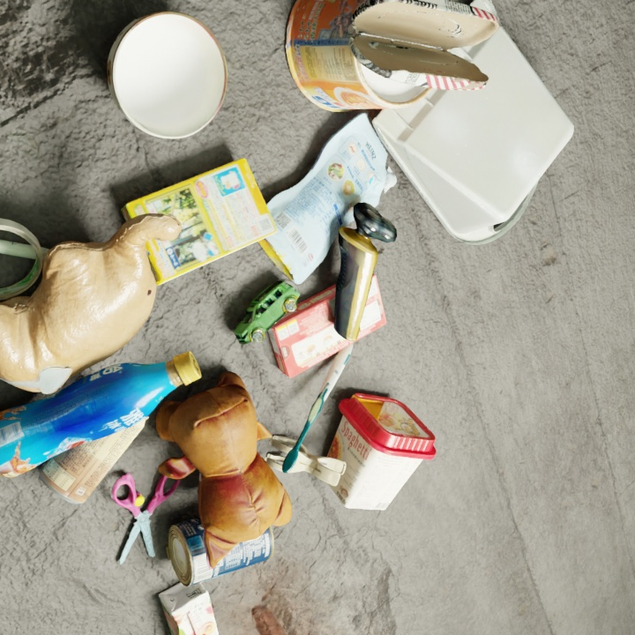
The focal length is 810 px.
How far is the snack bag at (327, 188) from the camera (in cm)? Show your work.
Opposite edges: (382, 143), (270, 258)
Physical span ≈ 18.6 cm
Apparent span = √((382 − 270)² + (258 − 143)²) = 161 px
Depth = focal length × physical span / apparent span = 810 × 18.6 / 161 = 93.6 cm
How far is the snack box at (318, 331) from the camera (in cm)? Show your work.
Opposite edges: (273, 354), (380, 292)
Physical span ≈ 15.2 cm
Apparent span = √((380 − 273)² + (354 − 292)²) = 124 px
Depth = focal length × physical span / apparent span = 810 × 15.2 / 124 = 99.3 cm
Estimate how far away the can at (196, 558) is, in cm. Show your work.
Opposite edges: (170, 561), (272, 528)
Physical span ≈ 13.0 cm
Apparent span = √((272 − 170)² + (561 − 528)²) = 107 px
Depth = focal length × physical span / apparent span = 810 × 13.0 / 107 = 98.4 cm
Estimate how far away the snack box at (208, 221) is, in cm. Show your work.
Opposite edges: (147, 249), (264, 198)
Physical span ≈ 13.2 cm
Apparent span = √((264 − 147)² + (249 − 198)²) = 128 px
Depth = focal length × physical span / apparent span = 810 × 13.2 / 128 = 83.5 cm
